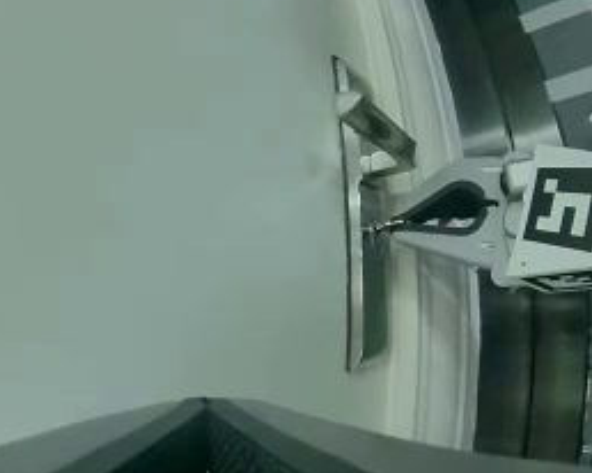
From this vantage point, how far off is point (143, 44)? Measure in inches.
Approximately 8 in.
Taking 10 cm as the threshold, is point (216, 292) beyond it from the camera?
yes
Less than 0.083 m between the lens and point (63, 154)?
no
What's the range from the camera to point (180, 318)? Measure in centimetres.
About 20 cm.
